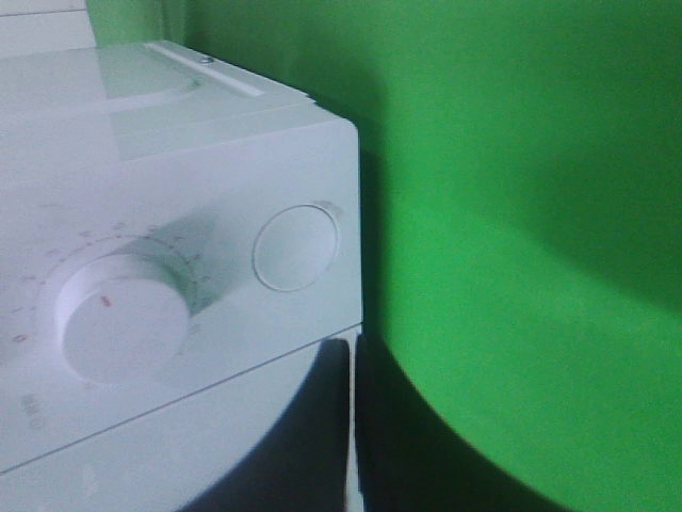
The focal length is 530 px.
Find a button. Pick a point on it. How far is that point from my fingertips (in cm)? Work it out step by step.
Where the fingertips would meet: pixel (342, 375), depth: about 12.0 cm
Button: pixel (295, 248), depth: about 19.0 cm
Forward = object depth - fingertip depth = 19.0 - 12.0 = 7.0 cm
Right of the fingertips: about -1.6 cm
Down from the fingertips: about -2.7 cm
Total distance = sqrt(forward^2 + right^2 + down^2) = sqrt(7.0^2 + (-1.6)^2 + (-2.7)^2) = 7.7 cm
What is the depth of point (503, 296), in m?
0.17
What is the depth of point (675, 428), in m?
0.12
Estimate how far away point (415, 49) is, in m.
0.18
